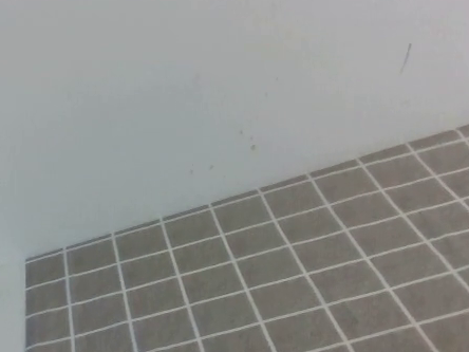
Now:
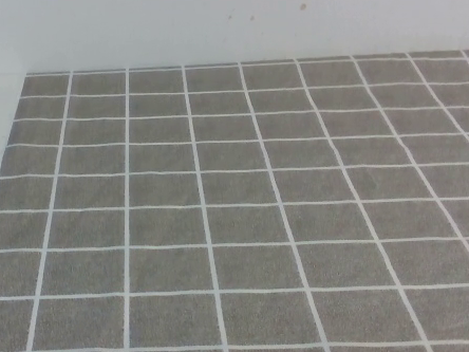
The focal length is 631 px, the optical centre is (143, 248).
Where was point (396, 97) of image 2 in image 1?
[357, 213]
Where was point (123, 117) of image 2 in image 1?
[120, 291]
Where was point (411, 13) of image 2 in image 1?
[351, 128]
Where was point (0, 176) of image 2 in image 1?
out of view
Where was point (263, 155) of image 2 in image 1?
[251, 307]
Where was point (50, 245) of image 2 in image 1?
out of view
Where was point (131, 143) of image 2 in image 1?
[133, 319]
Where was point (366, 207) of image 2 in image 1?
[353, 348]
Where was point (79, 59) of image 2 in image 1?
[69, 237]
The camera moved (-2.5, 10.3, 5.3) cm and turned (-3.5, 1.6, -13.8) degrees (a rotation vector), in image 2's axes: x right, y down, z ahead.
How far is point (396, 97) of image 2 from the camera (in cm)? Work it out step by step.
Same point in image 1: (357, 213)
Lens distortion: small
Corrected for the turn = (357, 213) rotated by (3.5, -1.6, 13.8) degrees = (345, 225)
Disparity in y = 225 - 97 = 128 px
Pixels from centre = 225 - 248 = -23 px
Depth = (focal length · move down - pixels from centre · move ahead) / disparity = (631 · 10.3 - (-23) · 5.3) / 128 = (6499.3 - (-121.9)) / 128 = 6621.2 / 128 = 51.7 cm
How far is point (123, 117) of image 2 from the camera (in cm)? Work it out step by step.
Same point in image 1: (120, 291)
Lens distortion: small
Corrected for the turn = (120, 291) rotated by (3.5, -1.6, 13.8) degrees = (98, 244)
Disparity in y = 244 - 117 = 127 px
Pixels from centre = 244 - 248 = -4 px
Depth = (focal length · move down - pixels from centre · move ahead) / disparity = (631 · 10.3 - (-4) · 5.3) / 127 = (6499.3 - (-21.2)) / 127 = 6520.5 / 127 = 51.3 cm
